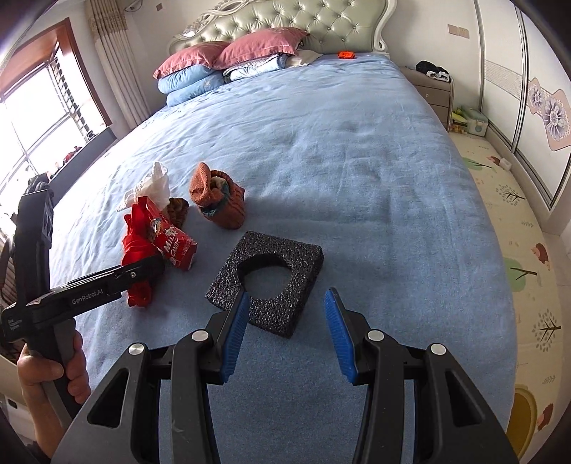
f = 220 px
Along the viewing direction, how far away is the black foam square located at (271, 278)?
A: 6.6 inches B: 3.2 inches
A: 6.6 inches
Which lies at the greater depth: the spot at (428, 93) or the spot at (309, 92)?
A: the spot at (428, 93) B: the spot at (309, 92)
A: the spot at (428, 93)
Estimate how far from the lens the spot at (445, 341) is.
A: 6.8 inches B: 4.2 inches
B: 4.2 inches
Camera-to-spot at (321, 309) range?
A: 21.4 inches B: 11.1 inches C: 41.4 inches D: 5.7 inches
D: 5.7 inches
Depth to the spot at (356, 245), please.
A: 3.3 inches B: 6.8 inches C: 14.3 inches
B: 6.8 inches
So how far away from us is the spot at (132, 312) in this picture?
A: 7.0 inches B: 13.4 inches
A: 7.0 inches
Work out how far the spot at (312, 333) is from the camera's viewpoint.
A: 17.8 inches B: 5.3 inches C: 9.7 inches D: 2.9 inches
B: 5.3 inches
